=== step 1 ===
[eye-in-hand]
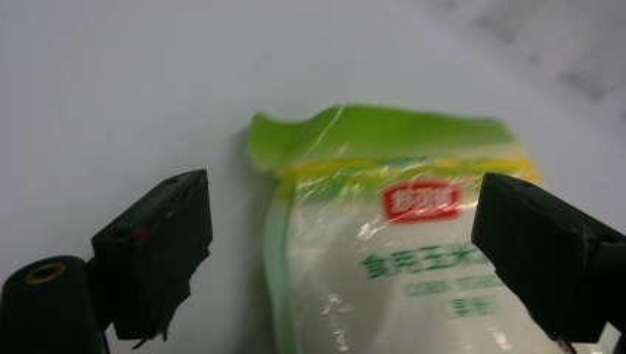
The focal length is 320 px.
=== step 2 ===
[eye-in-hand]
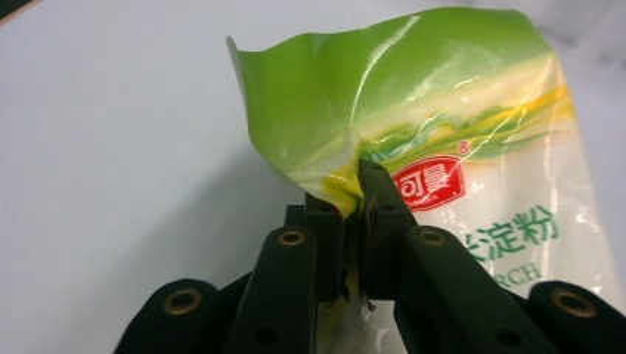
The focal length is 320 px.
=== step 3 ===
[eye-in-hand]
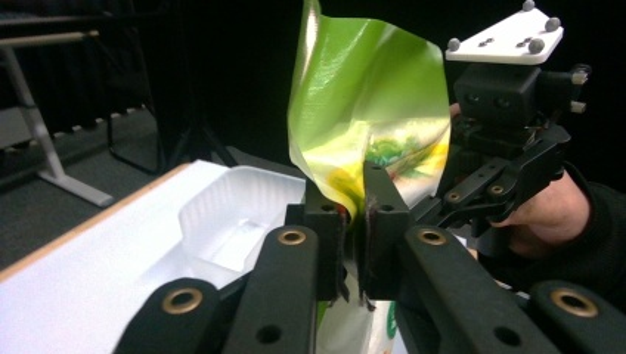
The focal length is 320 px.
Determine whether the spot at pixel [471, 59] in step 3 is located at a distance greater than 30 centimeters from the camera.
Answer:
no
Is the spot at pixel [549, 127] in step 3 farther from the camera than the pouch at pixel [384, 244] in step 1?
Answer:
yes
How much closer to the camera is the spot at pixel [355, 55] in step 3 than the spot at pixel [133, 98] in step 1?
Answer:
6.6 centimeters
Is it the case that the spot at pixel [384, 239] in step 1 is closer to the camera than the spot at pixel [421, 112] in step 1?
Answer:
yes
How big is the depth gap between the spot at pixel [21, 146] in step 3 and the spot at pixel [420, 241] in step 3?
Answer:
178.9 centimeters
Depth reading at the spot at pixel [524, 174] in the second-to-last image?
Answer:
10.0 centimeters
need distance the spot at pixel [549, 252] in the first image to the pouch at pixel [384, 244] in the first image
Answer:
6.5 centimeters
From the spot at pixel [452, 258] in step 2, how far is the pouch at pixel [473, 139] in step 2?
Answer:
5.1 centimeters
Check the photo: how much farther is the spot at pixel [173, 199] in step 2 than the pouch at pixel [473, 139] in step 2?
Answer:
7.6 centimeters
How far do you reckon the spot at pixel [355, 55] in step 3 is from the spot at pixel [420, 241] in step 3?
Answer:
6.0 centimeters
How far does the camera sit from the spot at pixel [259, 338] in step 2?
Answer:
4.8 centimeters
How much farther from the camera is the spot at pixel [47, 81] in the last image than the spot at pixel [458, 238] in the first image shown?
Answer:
178.1 centimeters
